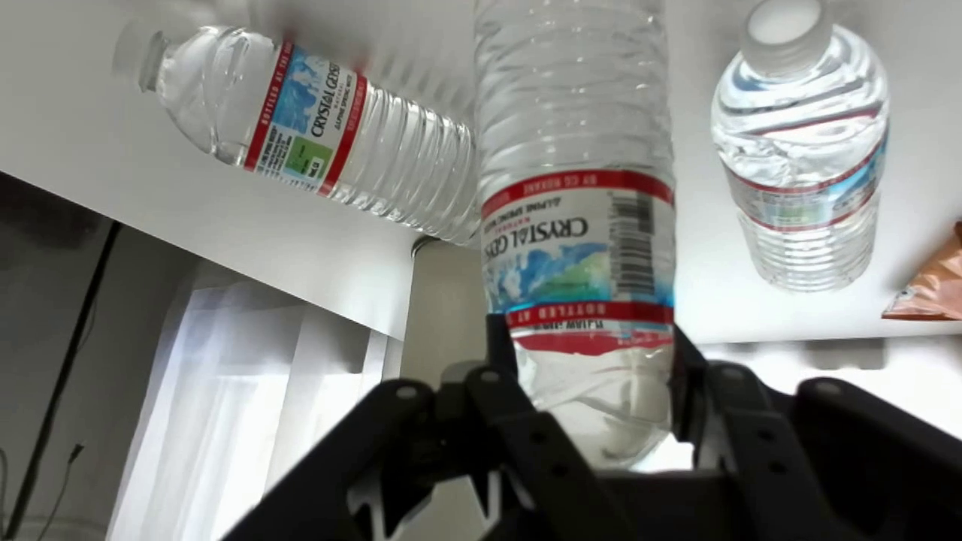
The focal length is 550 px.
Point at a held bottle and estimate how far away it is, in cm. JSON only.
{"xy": [579, 233], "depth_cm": 15.7}
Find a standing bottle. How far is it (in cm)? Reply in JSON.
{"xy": [800, 161], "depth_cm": 20.9}
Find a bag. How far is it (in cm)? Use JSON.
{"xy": [934, 281], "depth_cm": 37.2}
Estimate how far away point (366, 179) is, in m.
0.273
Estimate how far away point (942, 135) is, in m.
0.290
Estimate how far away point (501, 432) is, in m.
0.096
